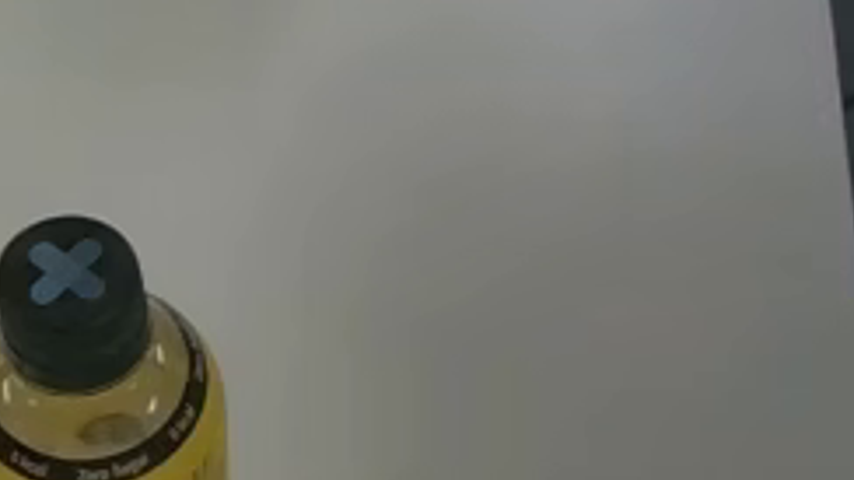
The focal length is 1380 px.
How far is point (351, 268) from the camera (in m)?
0.530
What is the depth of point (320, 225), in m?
0.540
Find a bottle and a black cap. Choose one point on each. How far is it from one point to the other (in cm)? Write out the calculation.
Bottle: at (96, 443), depth ≈ 29.6 cm
Black cap: at (64, 303), depth ≈ 27.2 cm
Offset in the image plane ≈ 2.9 cm
Depth offset = 29.6 - 27.2 = 2.4 cm
Total distance = sqrt(offset in the image plane^2 + depth offset^2) = sqrt(2.9^2 + 2.4^2) = 3.8 cm
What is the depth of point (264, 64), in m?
0.581
